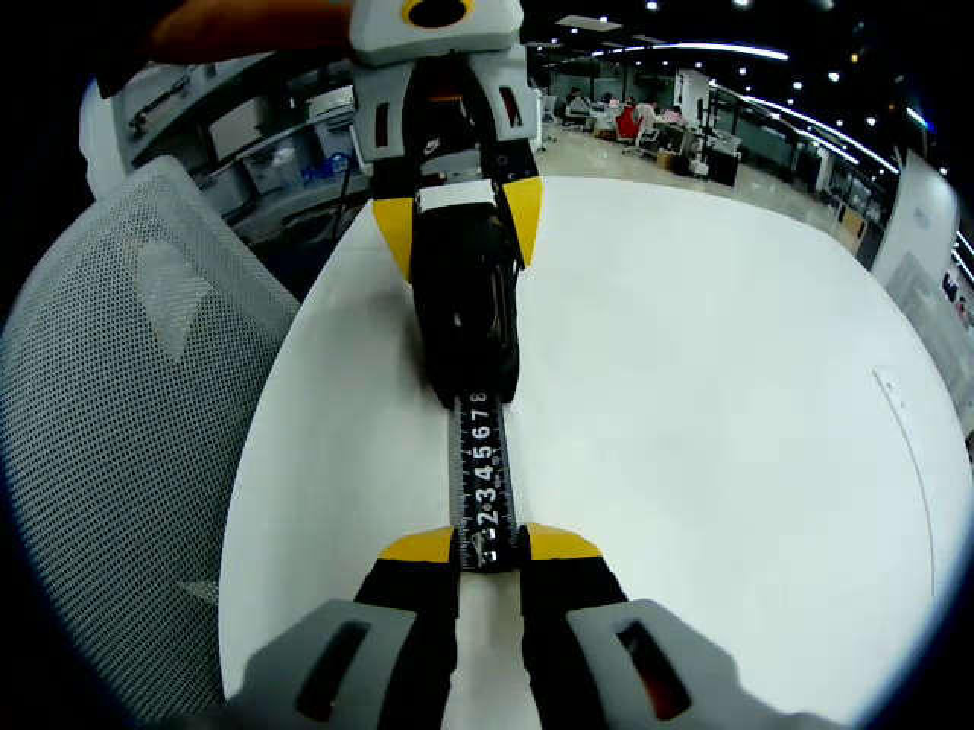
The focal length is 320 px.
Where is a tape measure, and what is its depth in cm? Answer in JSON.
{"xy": [484, 520], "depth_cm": 11.2}
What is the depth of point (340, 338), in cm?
21.1
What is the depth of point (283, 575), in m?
0.108
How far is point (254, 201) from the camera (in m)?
0.916
